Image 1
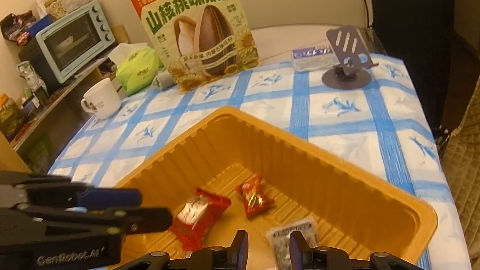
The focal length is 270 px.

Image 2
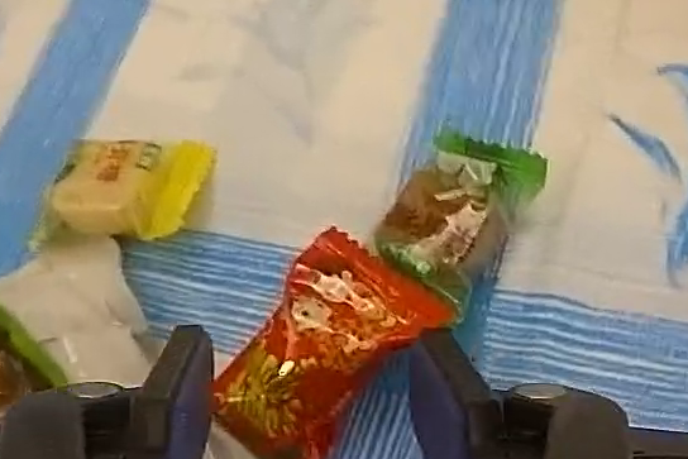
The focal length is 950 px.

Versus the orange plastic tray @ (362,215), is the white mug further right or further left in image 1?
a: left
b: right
a: left

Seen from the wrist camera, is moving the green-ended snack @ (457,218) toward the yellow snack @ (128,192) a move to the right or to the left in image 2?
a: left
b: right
a: left

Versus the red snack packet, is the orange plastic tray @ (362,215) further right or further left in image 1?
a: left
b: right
b: right

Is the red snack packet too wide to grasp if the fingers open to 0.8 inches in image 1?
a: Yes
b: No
a: Yes

